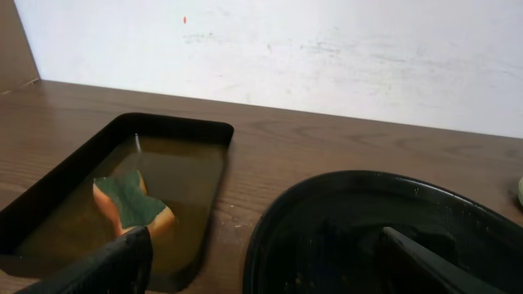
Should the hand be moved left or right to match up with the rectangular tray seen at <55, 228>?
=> left
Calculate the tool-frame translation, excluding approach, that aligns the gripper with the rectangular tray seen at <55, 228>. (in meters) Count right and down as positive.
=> [-0.218, 0.125]
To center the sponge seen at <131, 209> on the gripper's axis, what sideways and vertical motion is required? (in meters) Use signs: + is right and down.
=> [-0.135, 0.104]
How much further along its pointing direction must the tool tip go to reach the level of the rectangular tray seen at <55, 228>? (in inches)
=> 5.5
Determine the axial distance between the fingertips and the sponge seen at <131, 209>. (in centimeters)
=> 14.4
